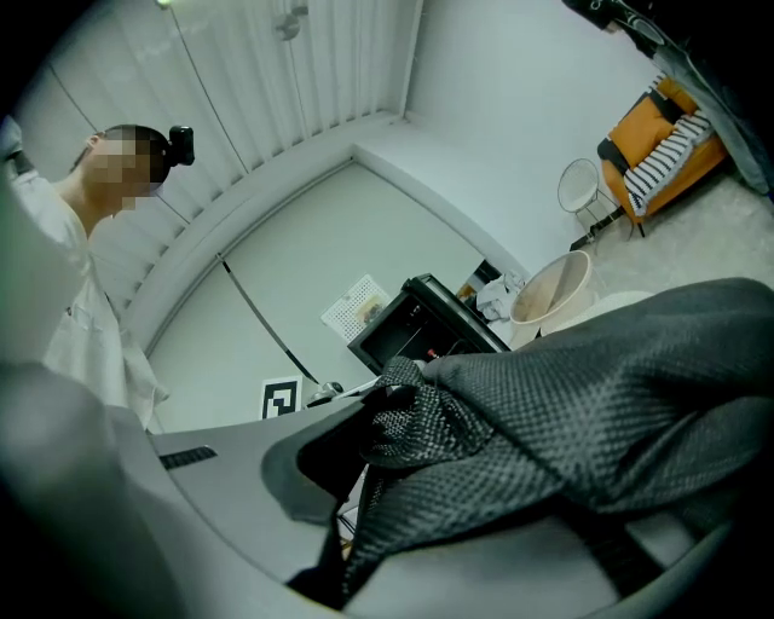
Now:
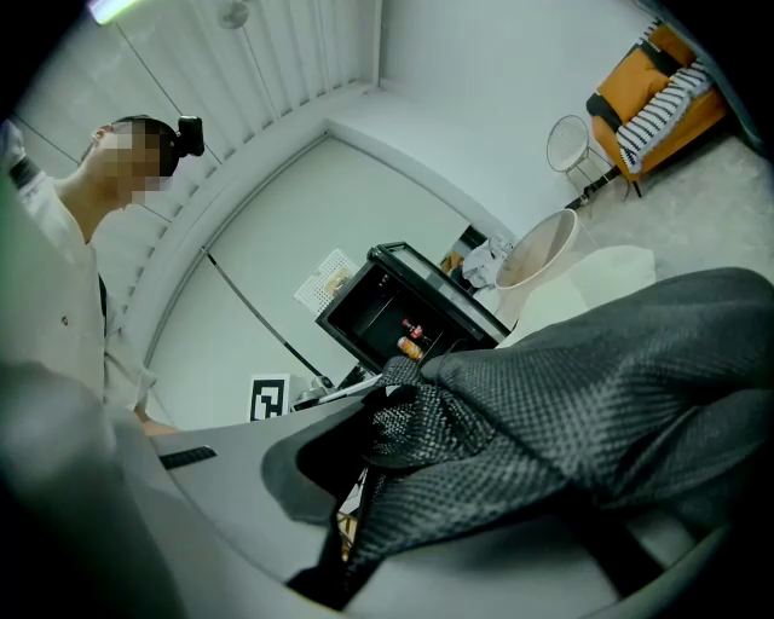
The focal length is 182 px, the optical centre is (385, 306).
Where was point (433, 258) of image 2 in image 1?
[452, 289]
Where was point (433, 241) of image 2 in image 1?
[450, 274]
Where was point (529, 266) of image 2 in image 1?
[539, 302]
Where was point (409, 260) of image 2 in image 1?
[435, 290]
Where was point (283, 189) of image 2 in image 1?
[307, 207]
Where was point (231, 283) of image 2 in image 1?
[245, 294]
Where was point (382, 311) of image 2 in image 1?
[411, 340]
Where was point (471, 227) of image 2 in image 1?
[485, 262]
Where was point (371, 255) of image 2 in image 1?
[407, 286]
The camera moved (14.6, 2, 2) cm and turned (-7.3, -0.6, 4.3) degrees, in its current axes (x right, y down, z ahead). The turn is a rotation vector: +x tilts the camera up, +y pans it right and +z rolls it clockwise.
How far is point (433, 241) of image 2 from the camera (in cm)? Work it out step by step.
Match in image 1: (450, 274)
Lens distortion: small
With the camera's turn undone = (450, 274) rotated by (7.3, 0.6, -4.3) degrees = (451, 244)
Shift in x = 451 − 433 = 18 px
Pixels from centre = 451 − 385 = 66 px
Depth = (focal length × move right − pixels from centre × move ahead) / shift = (182 × 14.6 − 66 × 2) / 18 = (2657.2 − 132) / 18 = 2525.2 / 18 = 140.3 cm
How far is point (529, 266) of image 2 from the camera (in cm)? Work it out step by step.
Match in image 1: (539, 302)
Lens distortion: too large to triangulate
Estimated depth ≈ 115.6 cm
